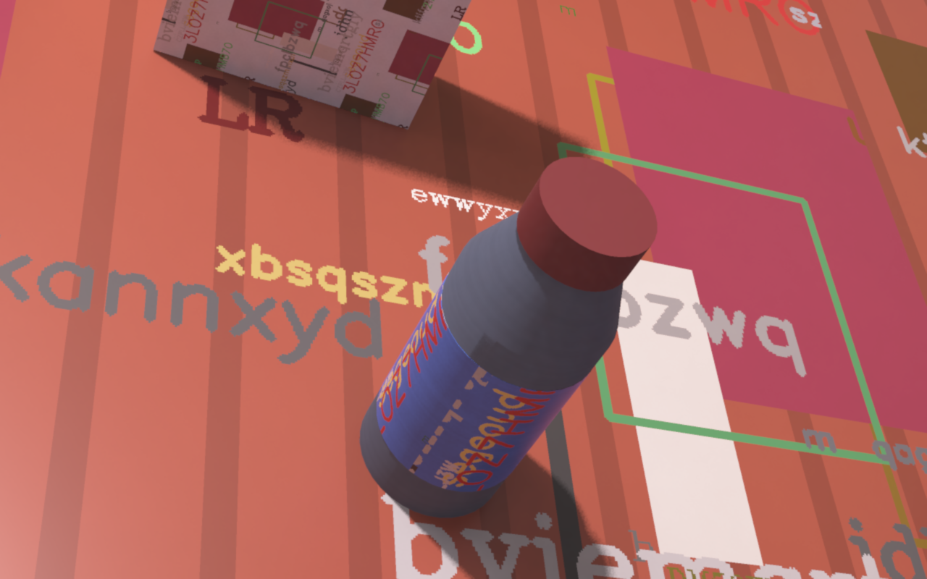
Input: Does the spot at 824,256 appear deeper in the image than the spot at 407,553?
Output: yes
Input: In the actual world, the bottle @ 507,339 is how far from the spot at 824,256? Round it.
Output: about 9 inches
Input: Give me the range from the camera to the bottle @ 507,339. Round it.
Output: about 12 inches
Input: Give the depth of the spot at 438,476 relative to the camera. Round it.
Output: about 14 inches
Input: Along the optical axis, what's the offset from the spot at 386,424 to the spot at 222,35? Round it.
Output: about 3 inches
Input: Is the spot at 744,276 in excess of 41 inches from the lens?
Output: no
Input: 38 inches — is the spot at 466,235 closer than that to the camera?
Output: yes
